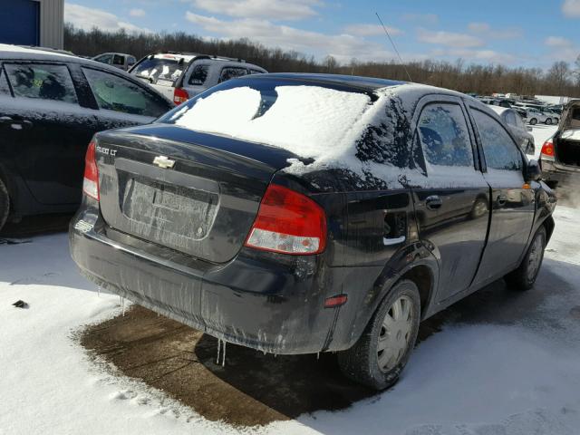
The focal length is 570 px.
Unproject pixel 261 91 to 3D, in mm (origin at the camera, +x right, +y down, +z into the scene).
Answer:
(-173, -767, 3451)

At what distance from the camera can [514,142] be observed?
449 centimetres

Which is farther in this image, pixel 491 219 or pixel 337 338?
pixel 491 219

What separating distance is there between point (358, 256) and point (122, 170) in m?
1.26

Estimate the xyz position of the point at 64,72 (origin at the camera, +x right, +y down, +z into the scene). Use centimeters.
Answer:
(-205, -132, 518)

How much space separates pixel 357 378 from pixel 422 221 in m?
0.91

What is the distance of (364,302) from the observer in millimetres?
2734

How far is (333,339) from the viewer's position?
2641 mm

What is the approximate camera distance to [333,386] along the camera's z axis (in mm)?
3154

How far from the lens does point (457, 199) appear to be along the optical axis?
11.2 feet

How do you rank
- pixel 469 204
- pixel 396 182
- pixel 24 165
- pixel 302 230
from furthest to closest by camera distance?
pixel 24 165
pixel 469 204
pixel 396 182
pixel 302 230

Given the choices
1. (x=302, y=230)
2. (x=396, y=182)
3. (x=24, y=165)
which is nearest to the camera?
(x=302, y=230)

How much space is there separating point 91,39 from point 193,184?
8560 cm

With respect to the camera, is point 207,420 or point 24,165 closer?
point 207,420

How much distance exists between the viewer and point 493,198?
3.87m

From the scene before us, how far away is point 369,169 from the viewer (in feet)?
9.17

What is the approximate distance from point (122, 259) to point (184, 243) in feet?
1.26

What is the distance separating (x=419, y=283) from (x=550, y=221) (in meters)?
2.59

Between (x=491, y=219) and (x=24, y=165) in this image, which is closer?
(x=491, y=219)

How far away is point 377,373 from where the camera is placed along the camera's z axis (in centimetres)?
306

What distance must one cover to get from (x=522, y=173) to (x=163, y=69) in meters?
8.30

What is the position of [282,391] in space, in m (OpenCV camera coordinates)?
(-0.04, 0.93, 3.05)

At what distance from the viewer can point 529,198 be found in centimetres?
454
